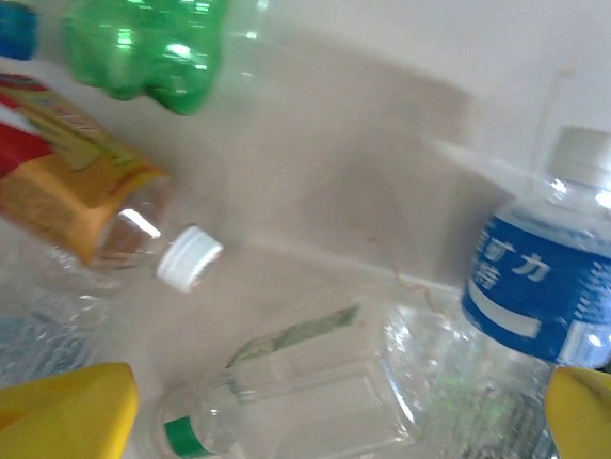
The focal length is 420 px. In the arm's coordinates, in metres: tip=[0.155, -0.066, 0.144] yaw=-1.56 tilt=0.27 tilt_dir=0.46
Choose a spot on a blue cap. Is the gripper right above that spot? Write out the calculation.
Blue cap: pixel (17, 21)
Going straight down, the gripper lands at: (371, 245)
Offset right in the image ≈ -0.159 m
Offset up in the image ≈ 0.106 m
Image right, in the arm's axes = (cos(yaw), sin(yaw)) = (cos(-1.56), sin(-1.56)) = (0.011, -1.000)
Image up, in the arm's axes = (-sin(yaw), cos(yaw)) = (1.000, 0.011)
Move = offset right * image right + offset up * image up = -0.159 * (0.011, -1.000) + 0.106 * (1.000, 0.011) = (0.104, 0.160) m
New position = tip + move = (0.155, -0.066) + (0.104, 0.160) = (0.259, 0.094) m
Length of the move = sqrt(0.104^2 + 0.160^2) = 0.191 m
Lined up (within 0.02 m)? 0.191 >= 0.02, so no
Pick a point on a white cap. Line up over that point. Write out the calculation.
White cap: pixel (603, 160)
Going straight down, the gripper lands at: (371, 245)
Offset right in the image ≈ 0.085 m
Offset up in the image ≈ 0.046 m
Image right, in the arm's axes = (cos(yaw), sin(yaw)) = (cos(-1.56), sin(-1.56)) = (0.011, -1.000)
Image up, in the arm's axes = (-sin(yaw), cos(yaw)) = (1.000, 0.011)
Move = offset right * image right + offset up * image up = 0.085 * (0.011, -1.000) + 0.046 * (1.000, 0.011) = (0.047, -0.084) m
New position = tip + move = (0.155, -0.066) + (0.047, -0.084) = (0.202, -0.150) m
Length of the move = sqrt(0.047^2 + (-0.084)^2) = 0.096 m
Lined up to begin with (within 0.02 m)? 0.096 >= 0.02, so no
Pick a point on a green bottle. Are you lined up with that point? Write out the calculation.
Green bottle: pixel (141, 37)
Going straight down, the gripper lands at: (371, 245)
Offset right in the image ≈ -0.090 m
Offset up in the image ≈ 0.093 m
Image right, in the arm's axes = (cos(yaw), sin(yaw)) = (cos(-1.56), sin(-1.56)) = (0.011, -1.000)
Image up, in the arm's axes = (-sin(yaw), cos(yaw)) = (1.000, 0.011)
Move = offset right * image right + offset up * image up = -0.090 * (0.011, -1.000) + 0.093 * (1.000, 0.011) = (0.092, 0.091) m
New position = tip + move = (0.155, -0.066) + (0.092, 0.091) = (0.247, 0.025) m
Length of the move = sqrt(0.092^2 + 0.091^2) = 0.129 m
Lined up (within 0.02 m)? 0.129 >= 0.02, so no
